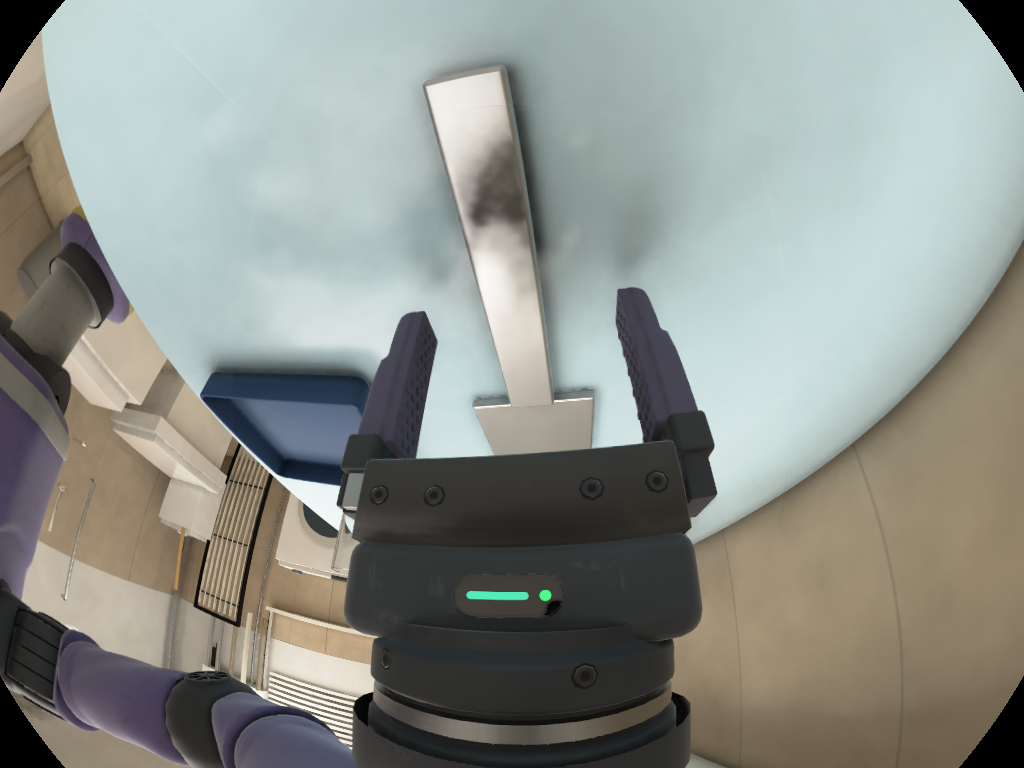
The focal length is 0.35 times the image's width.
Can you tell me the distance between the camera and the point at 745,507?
1.352ft

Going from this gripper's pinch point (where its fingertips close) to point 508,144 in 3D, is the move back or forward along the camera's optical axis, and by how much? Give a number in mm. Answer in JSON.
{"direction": "back", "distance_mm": 40}

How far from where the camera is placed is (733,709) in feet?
1.050

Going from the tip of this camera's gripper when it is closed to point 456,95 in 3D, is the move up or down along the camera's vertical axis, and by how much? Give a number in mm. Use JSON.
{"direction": "up", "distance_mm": 55}

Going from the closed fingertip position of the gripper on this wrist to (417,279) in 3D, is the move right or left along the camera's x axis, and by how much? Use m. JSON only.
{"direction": "left", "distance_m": 0.043}

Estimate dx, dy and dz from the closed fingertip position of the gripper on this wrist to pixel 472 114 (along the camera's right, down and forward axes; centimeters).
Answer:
(-1.5, -5.1, -4.8)

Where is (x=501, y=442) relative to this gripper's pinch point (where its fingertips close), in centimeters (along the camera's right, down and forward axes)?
(-1.1, 6.4, 10.5)

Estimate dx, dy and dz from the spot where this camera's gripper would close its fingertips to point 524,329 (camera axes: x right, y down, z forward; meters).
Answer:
(0.002, 0.002, 0.020)

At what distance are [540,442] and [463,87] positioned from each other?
0.664ft

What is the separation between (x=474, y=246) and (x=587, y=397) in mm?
109

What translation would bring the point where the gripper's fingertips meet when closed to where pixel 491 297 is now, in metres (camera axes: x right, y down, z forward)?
(-0.012, -0.008, 0.007)

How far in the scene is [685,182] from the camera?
3.98 inches

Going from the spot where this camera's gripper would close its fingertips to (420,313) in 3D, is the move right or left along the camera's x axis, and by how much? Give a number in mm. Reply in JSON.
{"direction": "left", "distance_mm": 37}

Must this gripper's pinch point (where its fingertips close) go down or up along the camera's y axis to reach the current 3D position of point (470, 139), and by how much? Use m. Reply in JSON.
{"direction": "up", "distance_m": 0.046}

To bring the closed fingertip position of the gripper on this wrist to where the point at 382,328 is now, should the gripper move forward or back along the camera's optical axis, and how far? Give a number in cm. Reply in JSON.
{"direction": "forward", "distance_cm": 3.3}

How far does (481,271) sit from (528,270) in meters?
0.017

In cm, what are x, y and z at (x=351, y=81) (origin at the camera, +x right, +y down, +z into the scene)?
(-5.0, -9.4, 7.4)

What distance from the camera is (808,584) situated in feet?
0.952

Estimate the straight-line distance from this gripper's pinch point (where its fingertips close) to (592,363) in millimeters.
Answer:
65

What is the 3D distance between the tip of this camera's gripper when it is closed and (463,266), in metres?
0.032
